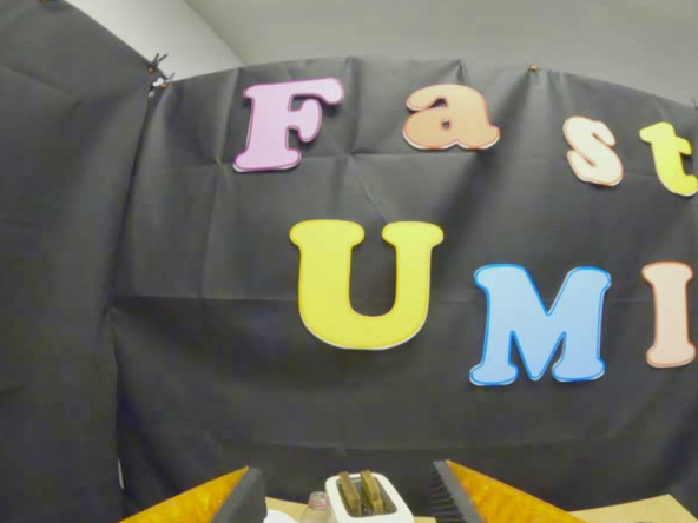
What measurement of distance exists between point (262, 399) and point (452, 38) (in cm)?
107.9

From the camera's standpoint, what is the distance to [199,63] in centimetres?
91.1

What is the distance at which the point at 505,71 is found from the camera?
726mm

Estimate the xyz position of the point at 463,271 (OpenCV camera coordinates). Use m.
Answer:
(0.214, 0.018, 0.677)

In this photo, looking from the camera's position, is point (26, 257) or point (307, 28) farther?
point (307, 28)

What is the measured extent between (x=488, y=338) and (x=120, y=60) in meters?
1.15

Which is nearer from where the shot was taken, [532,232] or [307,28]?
[532,232]

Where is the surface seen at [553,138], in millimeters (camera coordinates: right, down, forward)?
(431, -311, 680)

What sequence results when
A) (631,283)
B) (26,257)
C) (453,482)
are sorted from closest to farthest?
(453,482)
(26,257)
(631,283)

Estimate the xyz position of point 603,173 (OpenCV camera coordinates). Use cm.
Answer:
(54.1, -23.3, 65.8)

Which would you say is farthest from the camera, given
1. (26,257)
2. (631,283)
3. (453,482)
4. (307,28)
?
(307,28)

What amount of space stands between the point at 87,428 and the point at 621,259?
1.22 m

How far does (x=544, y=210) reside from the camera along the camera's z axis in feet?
2.19

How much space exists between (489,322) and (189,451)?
0.72 m

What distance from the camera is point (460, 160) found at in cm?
71.1

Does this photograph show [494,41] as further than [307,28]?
No

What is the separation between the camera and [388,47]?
811 millimetres

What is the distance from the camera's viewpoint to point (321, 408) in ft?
2.21

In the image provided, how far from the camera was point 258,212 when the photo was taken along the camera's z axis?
74.5cm

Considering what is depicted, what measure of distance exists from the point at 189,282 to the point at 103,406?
1.302 ft

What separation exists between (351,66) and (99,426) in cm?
109.7

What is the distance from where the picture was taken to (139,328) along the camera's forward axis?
73.7 centimetres

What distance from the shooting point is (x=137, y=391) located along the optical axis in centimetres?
71.9
